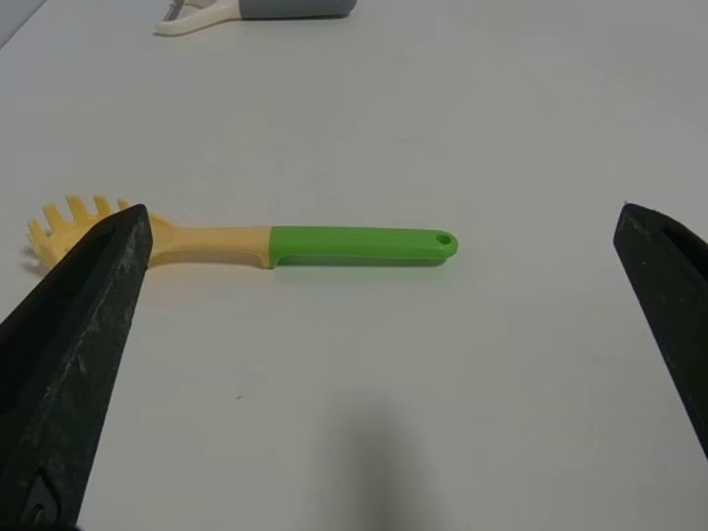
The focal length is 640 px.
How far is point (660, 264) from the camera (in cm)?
10.5
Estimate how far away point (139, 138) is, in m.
0.353
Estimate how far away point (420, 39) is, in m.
0.436
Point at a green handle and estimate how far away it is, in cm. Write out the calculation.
Pixel: (302, 245)
Endpoints: (270, 246), (457, 246)
Size in pixels = 457 - 270 = 187 px
Actual size ≈ 7.6 cm
Depth = focal length · actual size / size in pixels = 640 · 7.6 / 187 = 26.0 cm
